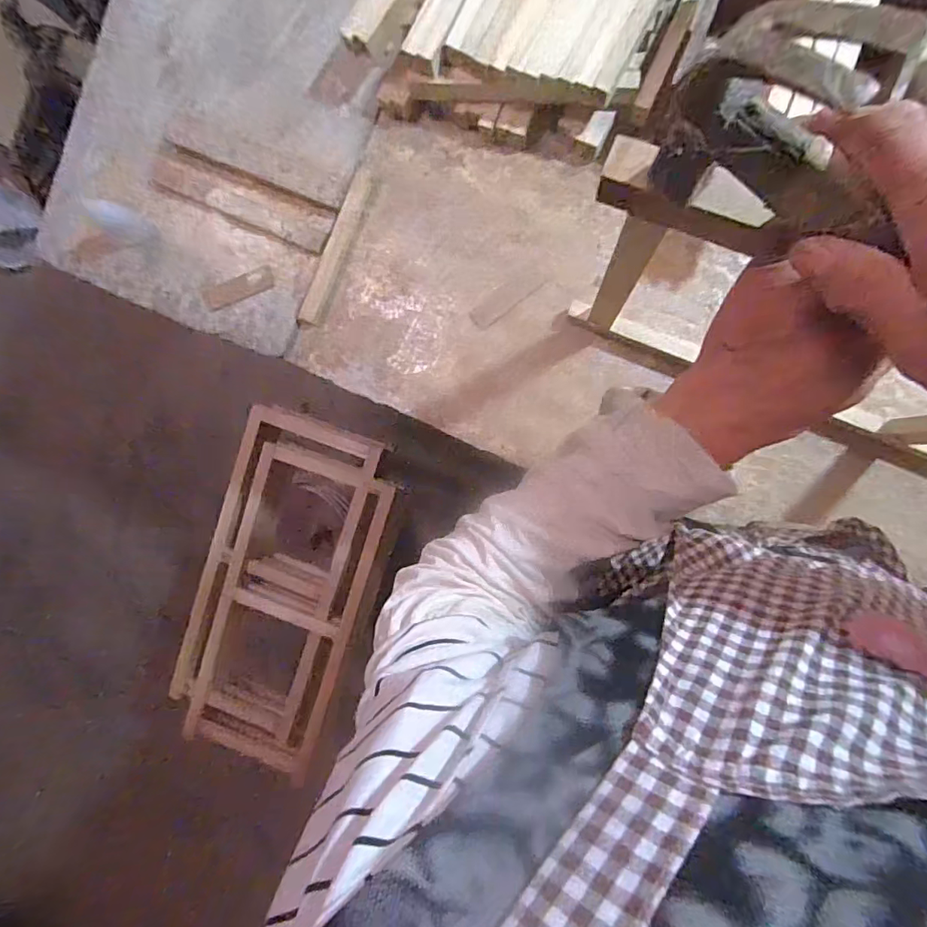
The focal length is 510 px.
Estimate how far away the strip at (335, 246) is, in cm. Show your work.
Endpoints: (370, 169), (305, 326)
Actual span ≈ 19.6 cm
Span in pixels = sqrt((370 - 305)^2 + (326 - 169)^2) = 170 px
Depth = focal length * actual span / span in pixels = 510 * 19.6 / 170 = 58.8 cm
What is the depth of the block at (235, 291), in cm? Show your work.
Endpoints: (205, 303), (273, 275)
Actual span ≈ 8.7 cm
Span in pixels = sqrt((273 - 205)^2 + (303 - 275)^2) = 74 px
Depth = focal length * actual span / span in pixels = 510 * 8.7 / 74 = 60.0 cm
